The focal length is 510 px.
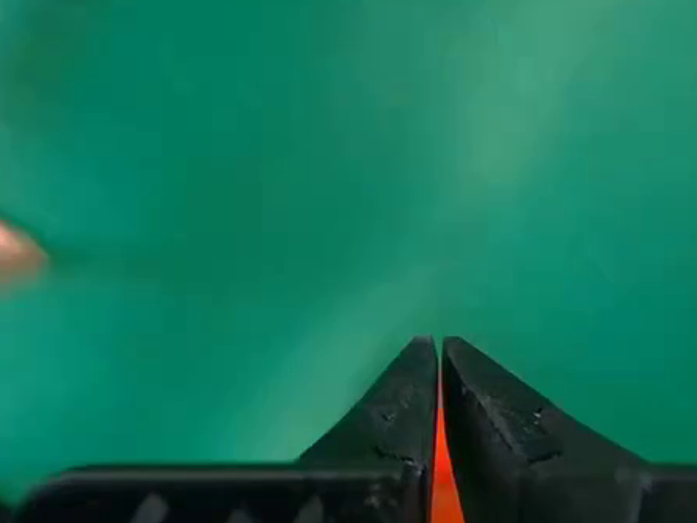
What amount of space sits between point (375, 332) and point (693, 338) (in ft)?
0.693

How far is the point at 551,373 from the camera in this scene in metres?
0.323

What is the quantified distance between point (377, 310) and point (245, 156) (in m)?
0.123

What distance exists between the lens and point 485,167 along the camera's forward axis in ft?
1.012

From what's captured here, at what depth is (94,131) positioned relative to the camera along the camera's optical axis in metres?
0.313

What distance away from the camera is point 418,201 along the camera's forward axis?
1.024 feet

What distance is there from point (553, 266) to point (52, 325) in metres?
0.315

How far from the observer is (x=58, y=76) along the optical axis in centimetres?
31.1

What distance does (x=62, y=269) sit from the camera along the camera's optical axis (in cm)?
32.3

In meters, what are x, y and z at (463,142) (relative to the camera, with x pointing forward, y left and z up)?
(0.307, -0.071, 0.073)

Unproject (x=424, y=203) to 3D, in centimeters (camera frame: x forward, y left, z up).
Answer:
(31.2, -4.7, 3.6)

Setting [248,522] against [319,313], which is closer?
[248,522]

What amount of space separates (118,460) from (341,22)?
306 millimetres

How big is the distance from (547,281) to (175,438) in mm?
259

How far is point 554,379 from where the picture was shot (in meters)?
0.324

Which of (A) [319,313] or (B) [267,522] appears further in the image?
(A) [319,313]

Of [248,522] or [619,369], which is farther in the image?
[619,369]

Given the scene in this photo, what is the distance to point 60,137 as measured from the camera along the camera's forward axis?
0.314 meters

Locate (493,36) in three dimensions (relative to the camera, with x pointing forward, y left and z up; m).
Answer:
(0.298, -0.087, 0.134)

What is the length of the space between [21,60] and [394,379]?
1.082ft

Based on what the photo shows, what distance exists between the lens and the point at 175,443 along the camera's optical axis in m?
0.334
